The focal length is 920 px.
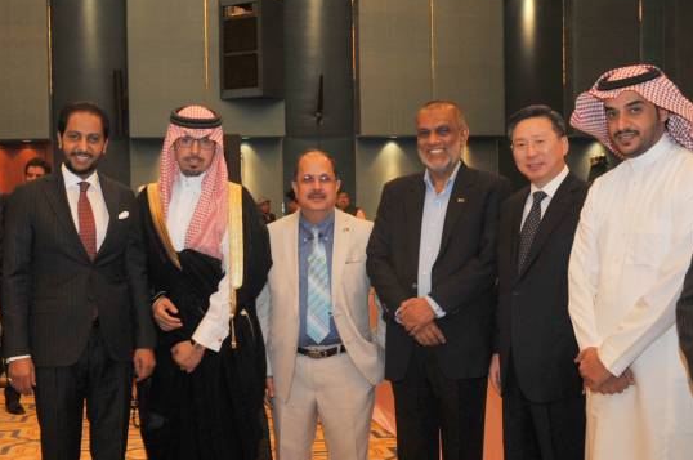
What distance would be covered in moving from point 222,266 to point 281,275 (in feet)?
0.86

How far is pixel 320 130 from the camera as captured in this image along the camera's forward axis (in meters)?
12.6

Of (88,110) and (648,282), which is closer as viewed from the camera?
(648,282)

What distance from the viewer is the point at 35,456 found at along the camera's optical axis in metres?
5.33

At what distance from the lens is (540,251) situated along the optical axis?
310 cm

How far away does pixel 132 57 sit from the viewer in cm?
1173

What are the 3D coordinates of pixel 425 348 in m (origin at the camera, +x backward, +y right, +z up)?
(-3.42, 0.29, -0.44)

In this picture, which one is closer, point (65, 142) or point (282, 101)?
point (65, 142)

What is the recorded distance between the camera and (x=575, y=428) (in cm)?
305

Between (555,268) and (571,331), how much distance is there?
0.21 meters

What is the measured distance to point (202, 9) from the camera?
1186 cm

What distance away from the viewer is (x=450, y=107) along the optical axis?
138 inches

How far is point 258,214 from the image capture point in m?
3.56

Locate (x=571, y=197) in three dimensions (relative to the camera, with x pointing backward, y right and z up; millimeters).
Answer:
(-3143, 745, 104)

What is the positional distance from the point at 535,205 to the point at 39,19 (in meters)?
9.88

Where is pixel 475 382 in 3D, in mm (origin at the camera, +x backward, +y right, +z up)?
(-3392, 473, -558)

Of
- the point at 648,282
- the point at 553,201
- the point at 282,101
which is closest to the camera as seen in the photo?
the point at 648,282

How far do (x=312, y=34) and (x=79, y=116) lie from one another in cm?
951

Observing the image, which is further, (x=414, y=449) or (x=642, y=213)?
(x=414, y=449)

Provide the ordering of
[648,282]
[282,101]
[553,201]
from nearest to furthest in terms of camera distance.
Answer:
[648,282]
[553,201]
[282,101]

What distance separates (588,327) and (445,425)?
826 mm

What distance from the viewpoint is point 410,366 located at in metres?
3.47

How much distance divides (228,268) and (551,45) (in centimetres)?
1090
